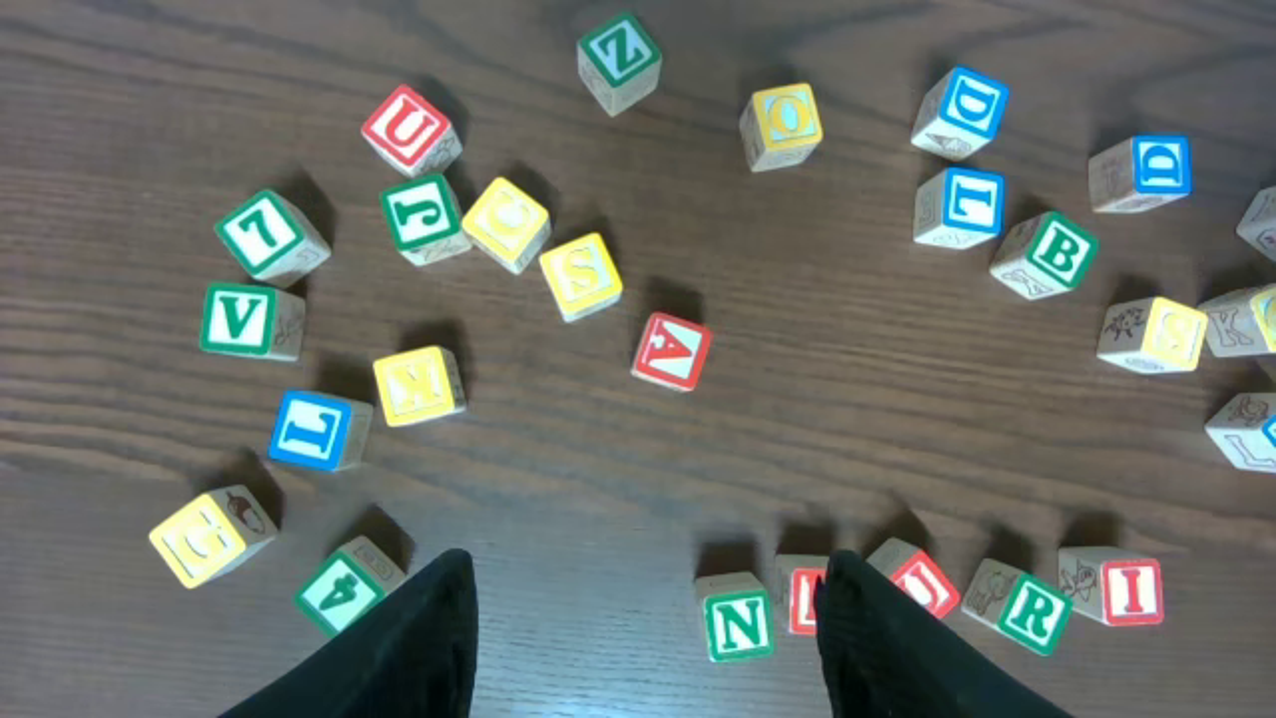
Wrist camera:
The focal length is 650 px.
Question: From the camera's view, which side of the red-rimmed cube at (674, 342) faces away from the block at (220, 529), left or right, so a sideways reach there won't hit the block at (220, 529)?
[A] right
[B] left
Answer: [A]

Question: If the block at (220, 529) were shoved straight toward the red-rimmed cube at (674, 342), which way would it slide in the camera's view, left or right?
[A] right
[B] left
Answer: [A]

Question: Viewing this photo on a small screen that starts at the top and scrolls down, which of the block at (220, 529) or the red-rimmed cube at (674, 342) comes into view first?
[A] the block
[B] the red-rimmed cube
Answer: [B]

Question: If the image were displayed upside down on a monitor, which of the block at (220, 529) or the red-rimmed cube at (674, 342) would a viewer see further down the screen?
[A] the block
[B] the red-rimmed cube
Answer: [B]

